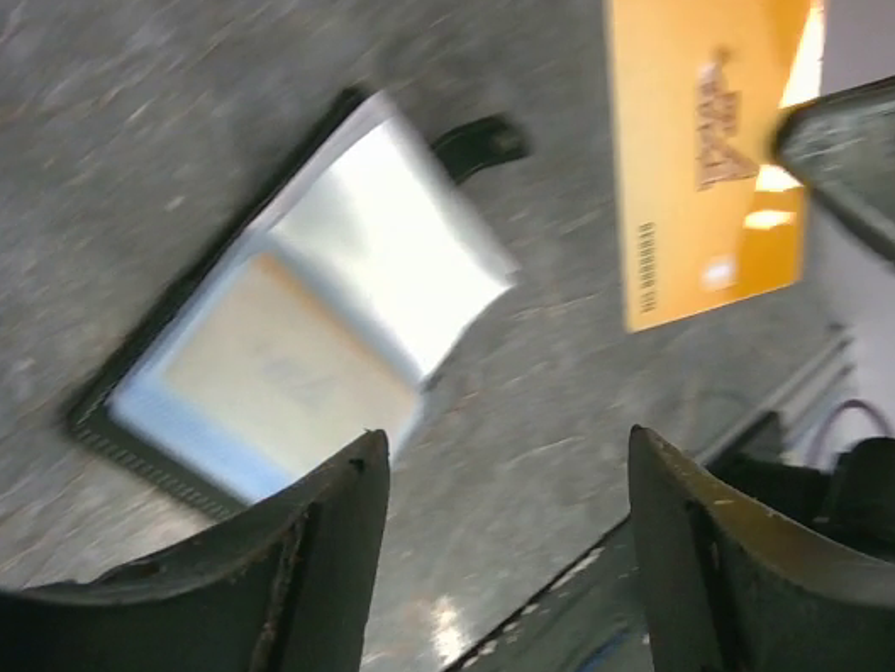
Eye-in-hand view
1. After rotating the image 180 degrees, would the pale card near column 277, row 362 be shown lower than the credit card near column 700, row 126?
no
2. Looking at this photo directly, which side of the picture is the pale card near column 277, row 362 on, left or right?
left
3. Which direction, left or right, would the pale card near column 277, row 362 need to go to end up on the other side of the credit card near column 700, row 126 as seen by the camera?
right
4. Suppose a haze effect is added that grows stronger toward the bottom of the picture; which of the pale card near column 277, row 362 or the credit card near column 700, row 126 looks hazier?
the pale card
